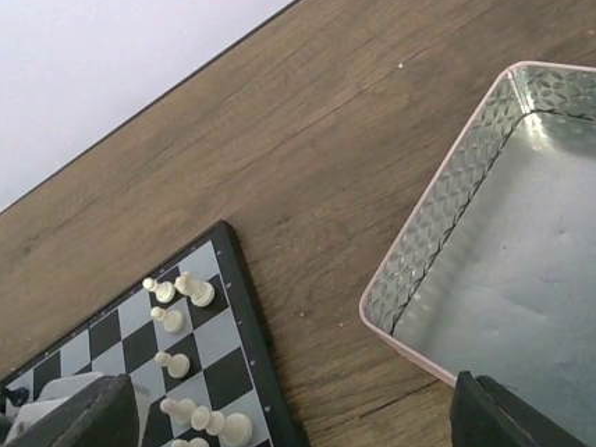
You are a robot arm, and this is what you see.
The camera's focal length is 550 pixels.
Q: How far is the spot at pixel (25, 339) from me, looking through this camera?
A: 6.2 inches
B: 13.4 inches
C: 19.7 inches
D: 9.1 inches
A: C
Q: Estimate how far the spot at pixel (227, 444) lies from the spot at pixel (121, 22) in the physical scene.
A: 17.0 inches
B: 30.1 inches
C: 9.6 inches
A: A
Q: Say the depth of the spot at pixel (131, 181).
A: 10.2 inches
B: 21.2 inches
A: B
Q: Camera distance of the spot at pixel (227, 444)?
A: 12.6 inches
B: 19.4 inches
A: A
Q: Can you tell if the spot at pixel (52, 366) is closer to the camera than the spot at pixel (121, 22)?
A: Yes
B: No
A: A
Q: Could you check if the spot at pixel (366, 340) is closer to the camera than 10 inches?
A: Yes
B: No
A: B
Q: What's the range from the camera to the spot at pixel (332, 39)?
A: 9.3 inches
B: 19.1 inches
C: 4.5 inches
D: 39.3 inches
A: B
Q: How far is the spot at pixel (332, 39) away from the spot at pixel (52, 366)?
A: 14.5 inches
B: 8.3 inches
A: A
